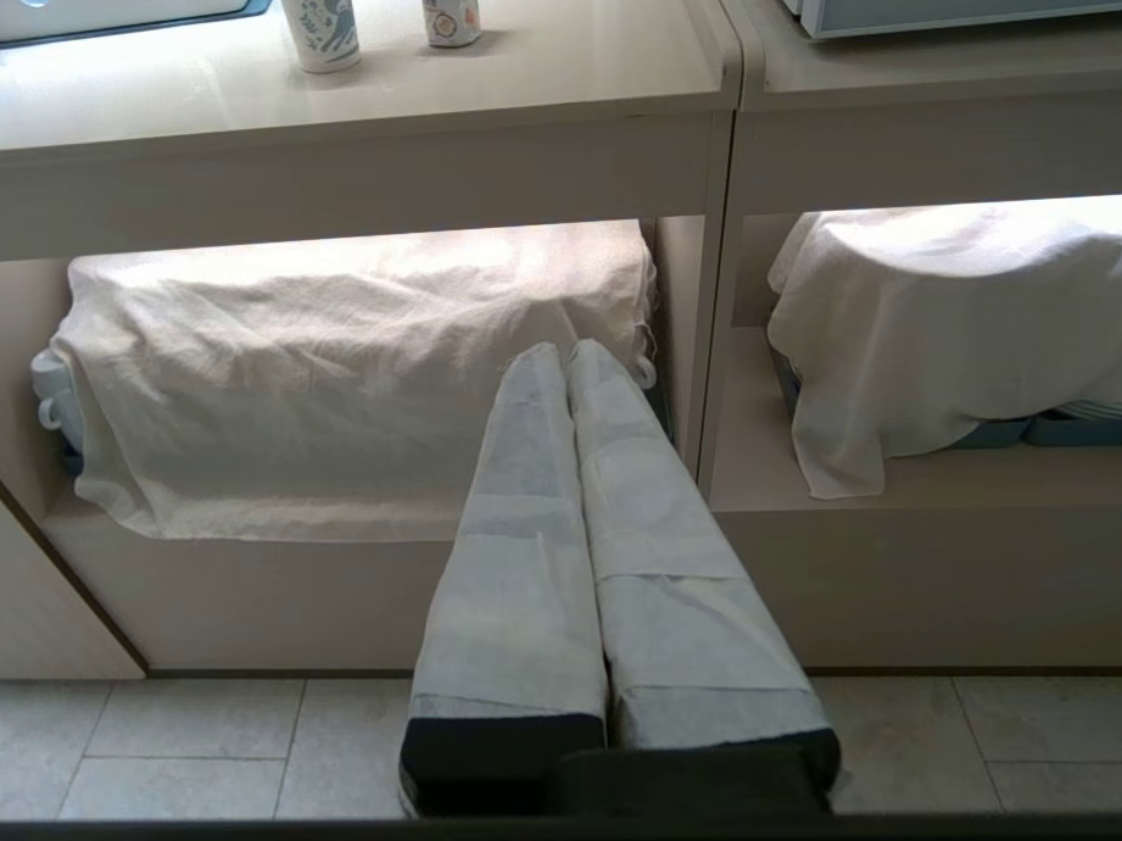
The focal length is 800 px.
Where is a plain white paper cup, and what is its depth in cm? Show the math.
Pixel: (325, 16)
Endpoints: (287, 20), (354, 10)
Size in the image = √((354 − 287)² + (20 − 10)²) = 68 px
Actual size ≈ 5.5 cm
Depth = focal length × actual size ÷ size in the image = 800 × 5.5 ÷ 68 = 64.7 cm
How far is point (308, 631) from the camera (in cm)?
114.9
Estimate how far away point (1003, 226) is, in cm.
84.0
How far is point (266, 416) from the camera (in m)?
0.970
